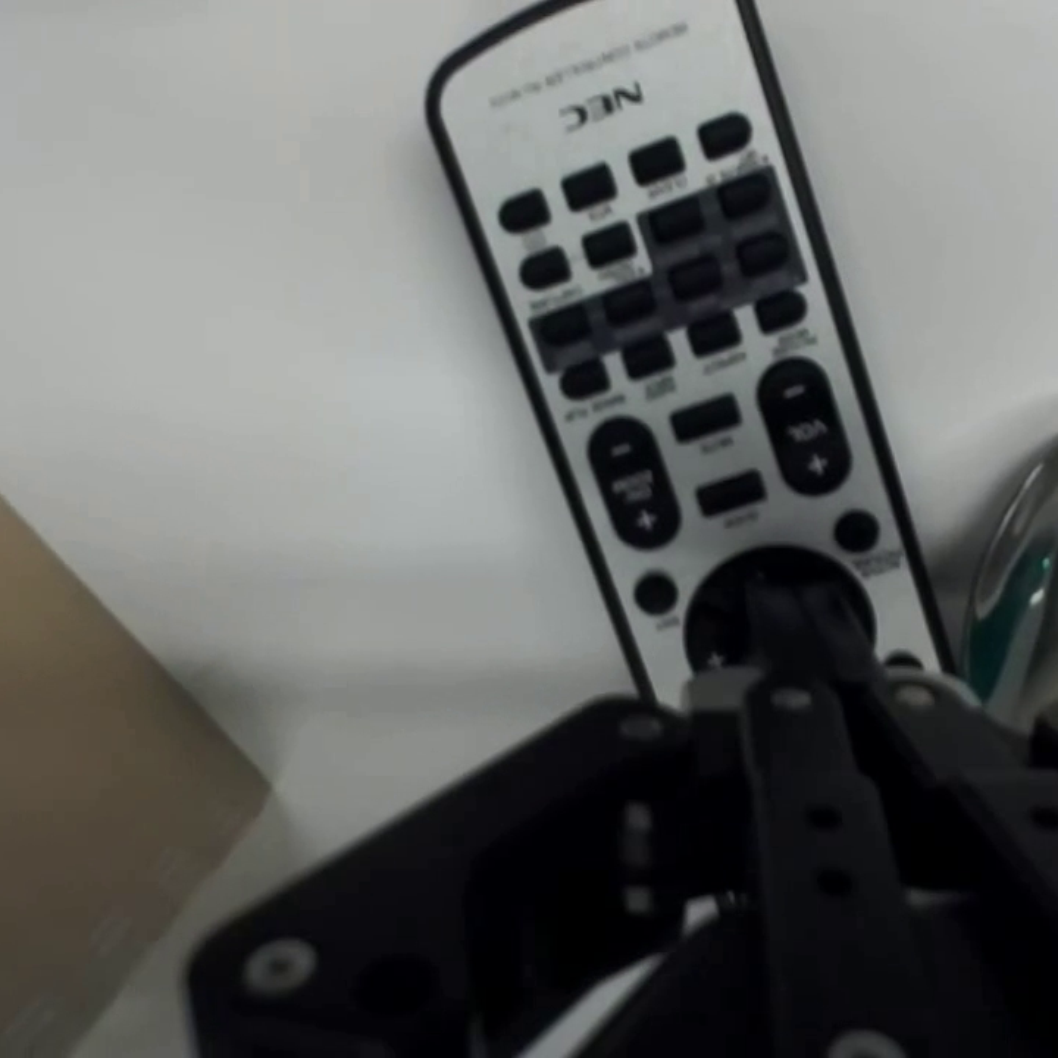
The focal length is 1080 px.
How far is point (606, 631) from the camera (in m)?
0.198
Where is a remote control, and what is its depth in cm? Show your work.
Pixel: (604, 108)
Opposite edges: (532, 400), (844, 304)
Apparent size = sqrt((844 - 532)^2 + (400 - 304)^2) = 326 px
Physical size ≈ 5.0 cm
Distance from the camera = focal length * physical size / apparent size = 1080 * 5.0 / 326 = 16.6 cm
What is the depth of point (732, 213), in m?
0.161
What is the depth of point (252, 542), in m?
0.199
